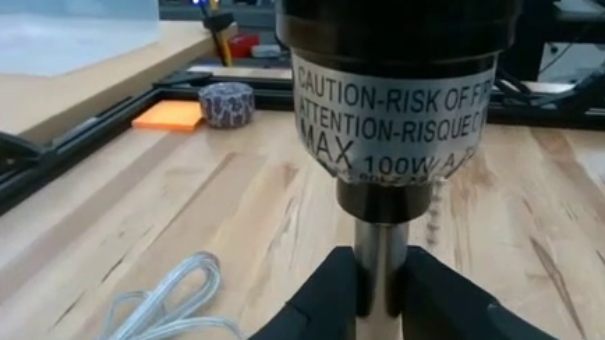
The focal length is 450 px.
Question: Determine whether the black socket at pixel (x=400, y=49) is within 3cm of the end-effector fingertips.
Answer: No.

